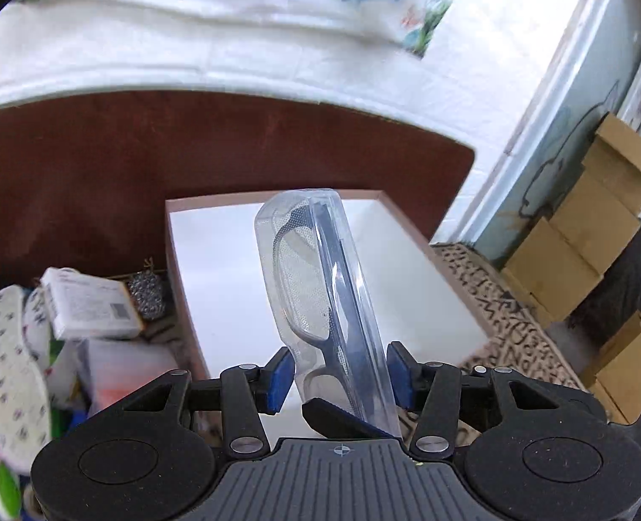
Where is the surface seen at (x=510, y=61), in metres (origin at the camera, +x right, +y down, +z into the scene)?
(0.361, -0.399, 0.444)

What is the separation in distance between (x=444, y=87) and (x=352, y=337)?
47.4cm

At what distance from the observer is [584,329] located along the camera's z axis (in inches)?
61.11

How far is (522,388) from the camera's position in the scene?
0.242 feet

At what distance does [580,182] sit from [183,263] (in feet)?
4.25

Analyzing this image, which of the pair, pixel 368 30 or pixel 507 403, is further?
pixel 368 30

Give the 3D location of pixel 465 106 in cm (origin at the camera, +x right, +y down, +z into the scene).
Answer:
(25.8, -28.6, 48.4)

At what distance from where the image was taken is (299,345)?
0.14m

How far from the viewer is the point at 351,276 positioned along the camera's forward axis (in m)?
0.14

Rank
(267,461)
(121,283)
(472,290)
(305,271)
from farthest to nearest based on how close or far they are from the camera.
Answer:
(472,290) > (121,283) > (305,271) > (267,461)

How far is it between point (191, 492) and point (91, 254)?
0.36 m

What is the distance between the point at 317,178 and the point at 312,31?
190 millimetres

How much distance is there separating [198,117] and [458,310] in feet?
1.20

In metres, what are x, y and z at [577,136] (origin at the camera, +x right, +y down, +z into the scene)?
(0.910, -0.468, 0.786)

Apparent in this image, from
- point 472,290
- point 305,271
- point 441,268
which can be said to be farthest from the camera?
point 472,290

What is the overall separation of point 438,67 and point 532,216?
38.29 inches

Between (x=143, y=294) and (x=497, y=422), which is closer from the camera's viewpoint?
(x=497, y=422)

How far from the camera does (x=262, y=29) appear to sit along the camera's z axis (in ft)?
0.84

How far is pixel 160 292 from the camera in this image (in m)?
0.33

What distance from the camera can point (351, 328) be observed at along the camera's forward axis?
134 millimetres

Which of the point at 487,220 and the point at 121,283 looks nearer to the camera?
the point at 121,283

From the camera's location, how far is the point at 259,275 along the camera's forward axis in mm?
429

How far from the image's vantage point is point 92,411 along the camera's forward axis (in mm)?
192
